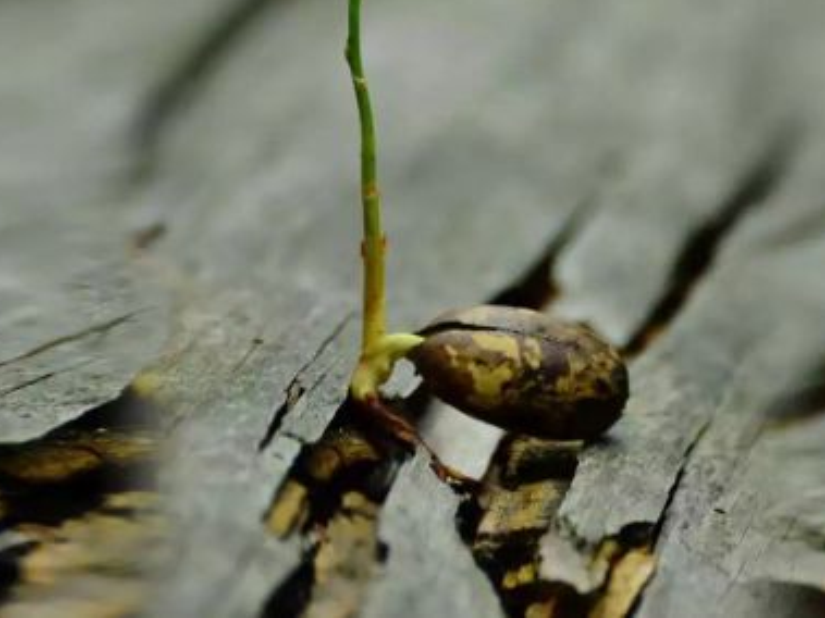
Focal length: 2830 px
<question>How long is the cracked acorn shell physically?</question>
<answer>2.4 centimetres</answer>
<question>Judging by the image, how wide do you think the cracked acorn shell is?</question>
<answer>1.4 centimetres</answer>
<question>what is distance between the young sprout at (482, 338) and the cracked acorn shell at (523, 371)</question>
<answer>0.7 centimetres</answer>
